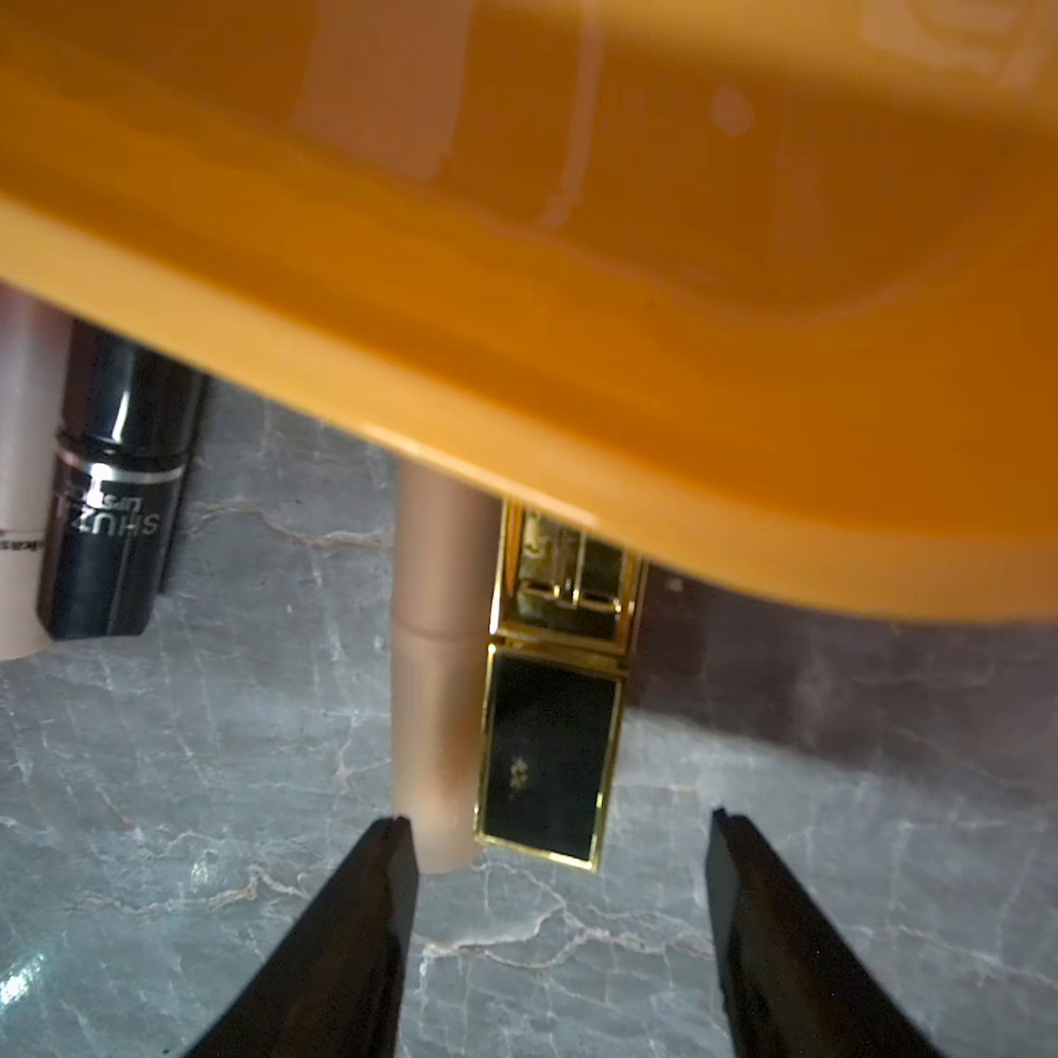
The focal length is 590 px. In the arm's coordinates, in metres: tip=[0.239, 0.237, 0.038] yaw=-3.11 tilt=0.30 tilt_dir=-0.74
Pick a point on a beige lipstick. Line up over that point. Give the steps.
Beige lipstick: pixel (439, 659)
Spot straight below the gripper: (566, 824)
Offset right in the image ≈ -0.022 m
Offset up in the image ≈ 0.026 m
Image right, in the arm's axes = (cos(yaw), sin(yaw)) = (cos(-3.11), sin(-3.11)) = (-1.000, -0.032)
Image up, in the arm's axes = (-sin(yaw), cos(yaw)) = (0.032, -1.000)
Move = offset right × image right + offset up × image up = -0.022 × (-1.000, -0.032) + 0.026 × (0.032, -1.000) = (0.023, -0.025) m
Goal = tip + move = (0.239, 0.237) + (0.023, -0.025) = (0.262, 0.212) m
Length of the move = √(0.023² + (-0.025)²) = 0.034 m
Lined up to begin with (within 0.02 m)? 0.034 ≥ 0.02, so no
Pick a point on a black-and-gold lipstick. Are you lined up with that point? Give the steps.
Black-and-gold lipstick: pixel (549, 750)
Spot straight below the gripper: (566, 824)
Offset right in the image ≈ -0.003 m
Offset up in the image ≈ 0.013 m
Image right, in the arm's axes = (cos(yaw), sin(yaw)) = (cos(-3.11), sin(-3.11)) = (-1.000, -0.032)
Image up, in the arm's axes = (-sin(yaw), cos(yaw)) = (0.032, -1.000)
Move = offset right × image right + offset up × image up = -0.003 × (-1.000, -0.032) + 0.013 × (0.032, -1.000) = (0.003, -0.013) m
Goal = tip + move = (0.239, 0.237) + (0.003, -0.013) = (0.242, 0.224) m
Length of the move = √(0.003² + (-0.013)²) = 0.013 m
Lined up (within 0.02 m)? 0.013 < 0.02, so yes
